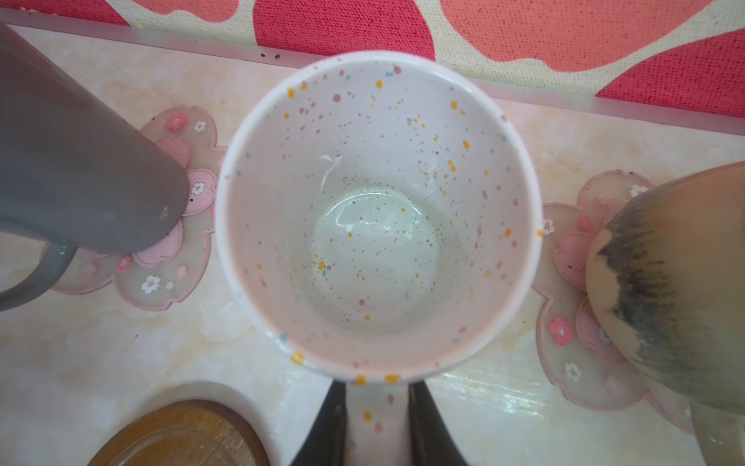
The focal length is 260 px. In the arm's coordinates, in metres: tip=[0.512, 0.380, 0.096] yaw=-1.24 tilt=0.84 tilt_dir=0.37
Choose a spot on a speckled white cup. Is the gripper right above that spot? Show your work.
Speckled white cup: at (386, 131)
Spot straight below the gripper: (378, 355)
Offset right in the picture ≈ 0.007 m
Offset up in the picture ≈ 0.081 m
Picture right, in the arm's axes = (cos(yaw), sin(yaw)) = (cos(-1.24), sin(-1.24)) = (0.325, -0.946)
Picture up, in the arm's axes = (-sin(yaw), cos(yaw)) = (0.946, 0.325)
Move = offset right × picture right + offset up × picture up = 0.007 × (0.325, -0.946) + 0.081 × (0.946, 0.325) = (0.079, 0.020) m
Goal = tip + move = (0.512, 0.380) + (0.079, 0.020) = (0.591, 0.400) m
Distance to move = √(0.079² + 0.020²) = 0.081 m
Lined up (within 0.02 m)? 0.081 ≥ 0.02, so no
